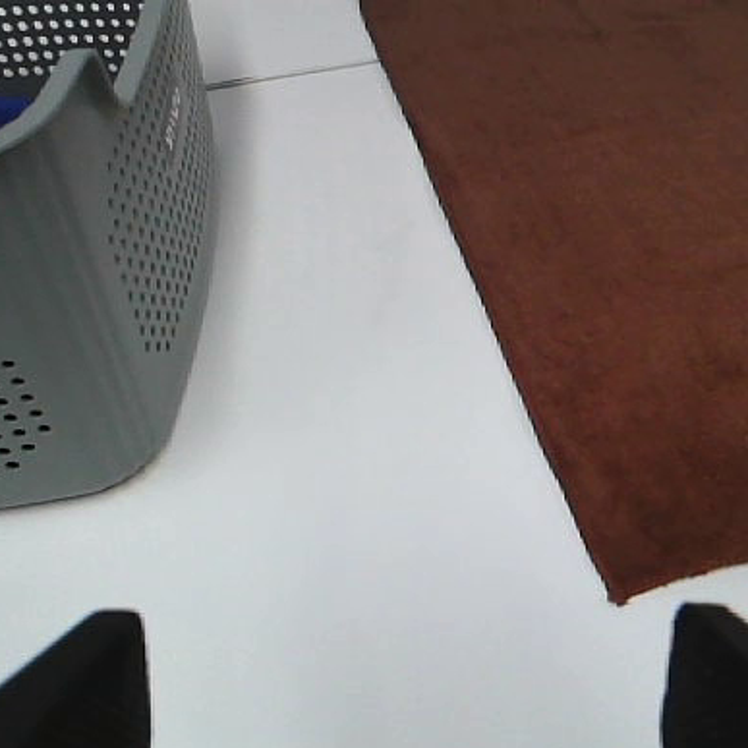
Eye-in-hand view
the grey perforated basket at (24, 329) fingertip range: 29.2 cm
